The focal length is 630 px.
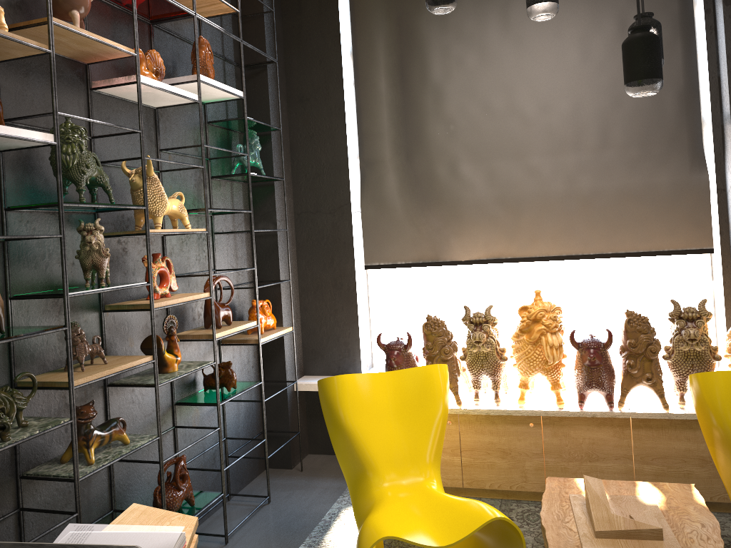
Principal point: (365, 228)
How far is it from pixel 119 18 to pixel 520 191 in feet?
8.32

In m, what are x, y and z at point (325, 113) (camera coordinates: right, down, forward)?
(-0.28, -0.81, 4.46)

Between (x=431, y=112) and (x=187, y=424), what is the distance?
2.45m

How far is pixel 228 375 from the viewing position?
11.4 feet

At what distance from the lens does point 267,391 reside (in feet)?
14.1

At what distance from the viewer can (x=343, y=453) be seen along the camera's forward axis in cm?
294

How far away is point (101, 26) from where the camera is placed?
297cm

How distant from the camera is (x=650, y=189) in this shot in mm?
3843

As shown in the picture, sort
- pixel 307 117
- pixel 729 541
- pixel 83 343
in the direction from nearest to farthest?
pixel 83 343 → pixel 729 541 → pixel 307 117

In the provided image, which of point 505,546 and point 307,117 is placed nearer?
point 505,546

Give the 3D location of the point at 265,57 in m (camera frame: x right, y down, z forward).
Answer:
(-0.68, -1.16, 4.27)

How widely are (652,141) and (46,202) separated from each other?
10.9ft

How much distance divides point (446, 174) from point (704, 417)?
212 centimetres

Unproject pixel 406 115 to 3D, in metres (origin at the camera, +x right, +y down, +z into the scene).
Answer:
(0.28, -0.76, 4.28)

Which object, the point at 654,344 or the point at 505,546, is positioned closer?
the point at 505,546

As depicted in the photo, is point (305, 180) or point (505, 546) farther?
point (305, 180)

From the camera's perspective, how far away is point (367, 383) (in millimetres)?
3004

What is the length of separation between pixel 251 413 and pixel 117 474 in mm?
1306

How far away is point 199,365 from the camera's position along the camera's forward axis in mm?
3140

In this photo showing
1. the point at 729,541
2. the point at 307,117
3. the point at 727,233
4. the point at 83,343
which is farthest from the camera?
the point at 307,117

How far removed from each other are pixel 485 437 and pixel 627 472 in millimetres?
749

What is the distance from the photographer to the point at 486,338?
351 centimetres

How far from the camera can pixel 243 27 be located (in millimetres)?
4320
